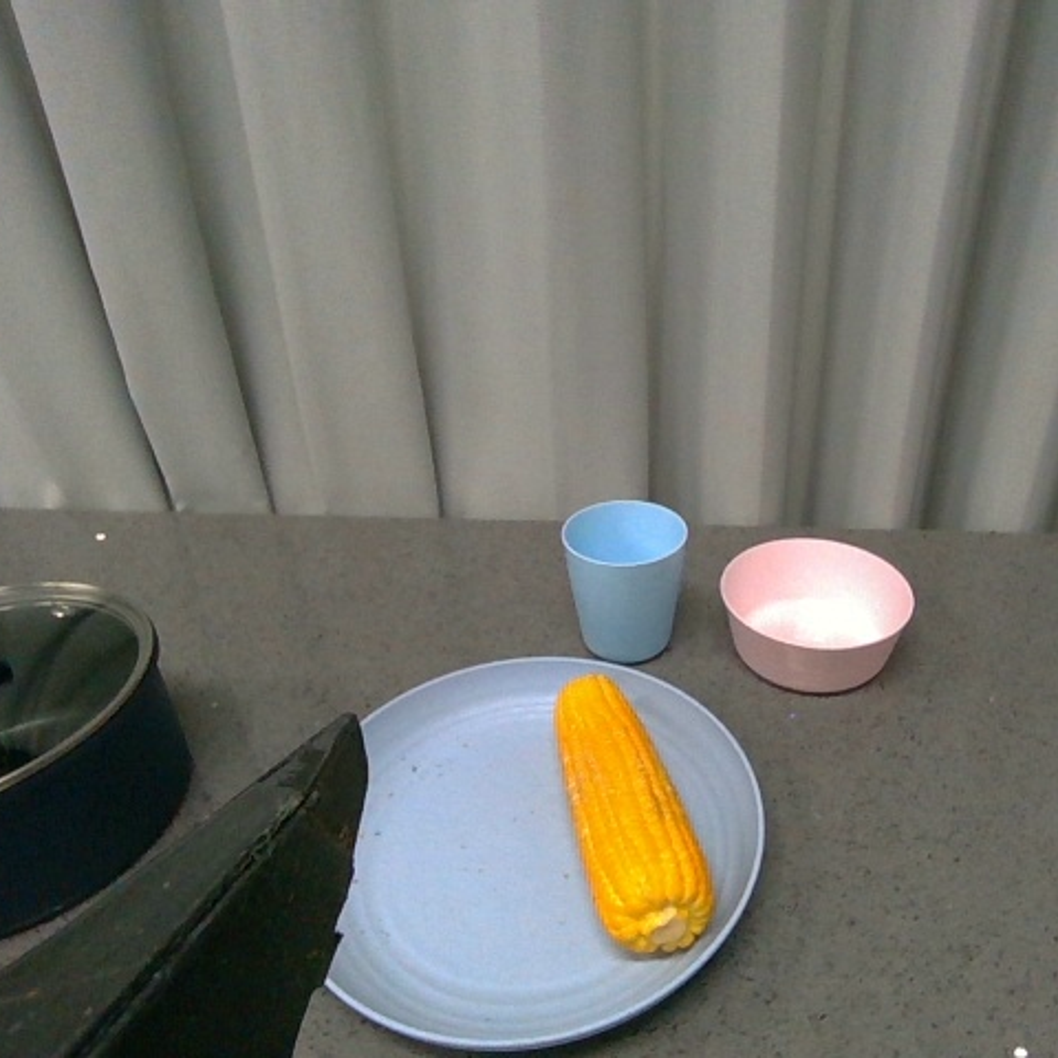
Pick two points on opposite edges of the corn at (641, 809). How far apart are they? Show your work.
Actual span ≈ 4.9 cm
Edges: (576, 827), (680, 799)
Span in pixels = √((680 − 576)² + (827 − 799)²) = 108 px
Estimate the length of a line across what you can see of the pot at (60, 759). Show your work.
Actual span ≈ 17.3 cm
Edges: (61, 585), (61, 911)
Span in pixels = 911 − 585 = 326 px
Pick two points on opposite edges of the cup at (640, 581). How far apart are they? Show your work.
Actual span ≈ 6.5 cm
Edges: (571, 581), (679, 581)
Span in pixels = 679 − 571 = 108 px
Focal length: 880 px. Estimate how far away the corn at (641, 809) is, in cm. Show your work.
Distance = focal length × actual span / span in pixels = 880 × 4.9 / 108 = 39.9 cm
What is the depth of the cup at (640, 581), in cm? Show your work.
Distance = focal length × actual span / span in pixels = 880 × 6.5 / 108 = 53.0 cm
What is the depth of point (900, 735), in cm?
50.2
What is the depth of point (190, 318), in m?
0.64
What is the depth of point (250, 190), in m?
0.60
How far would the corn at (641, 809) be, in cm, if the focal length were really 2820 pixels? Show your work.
Distance = focal length × actual span / span in pixels = 2820 × 4.9 / 108 = 127.9 cm
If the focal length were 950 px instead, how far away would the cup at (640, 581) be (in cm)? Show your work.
Distance = focal length × actual span / span in pixels = 950 × 6.5 / 108 = 57.2 cm
